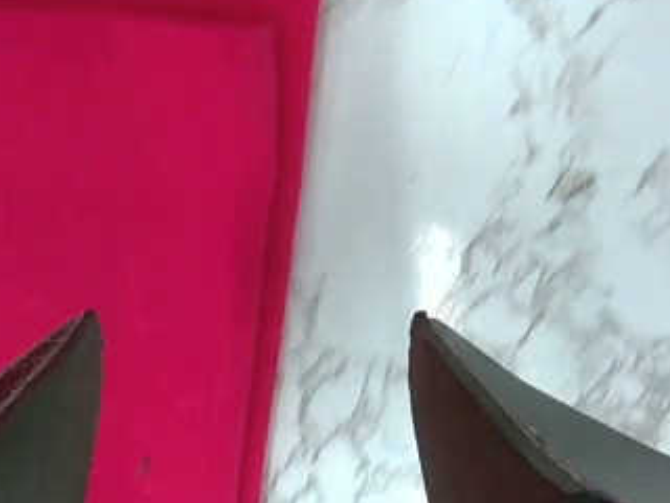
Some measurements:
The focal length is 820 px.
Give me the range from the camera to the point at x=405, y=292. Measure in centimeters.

23.0

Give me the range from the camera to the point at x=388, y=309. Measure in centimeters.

23.0

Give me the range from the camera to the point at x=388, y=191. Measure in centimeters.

22.6

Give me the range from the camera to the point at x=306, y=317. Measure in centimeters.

23.0

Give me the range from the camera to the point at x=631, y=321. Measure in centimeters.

23.2

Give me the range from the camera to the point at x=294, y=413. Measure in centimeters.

23.3

